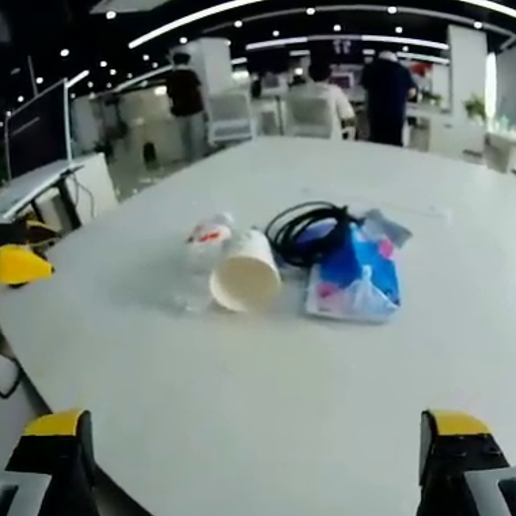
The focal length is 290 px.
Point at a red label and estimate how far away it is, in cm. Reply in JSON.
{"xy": [212, 236], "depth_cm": 33.9}
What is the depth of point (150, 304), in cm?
33.6
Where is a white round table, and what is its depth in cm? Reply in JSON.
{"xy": [493, 308], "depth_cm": 25.7}
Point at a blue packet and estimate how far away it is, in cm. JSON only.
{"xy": [357, 279], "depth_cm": 25.8}
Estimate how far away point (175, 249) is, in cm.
43.3
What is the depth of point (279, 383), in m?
0.236
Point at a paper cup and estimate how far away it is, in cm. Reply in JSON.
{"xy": [243, 273], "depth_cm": 28.4}
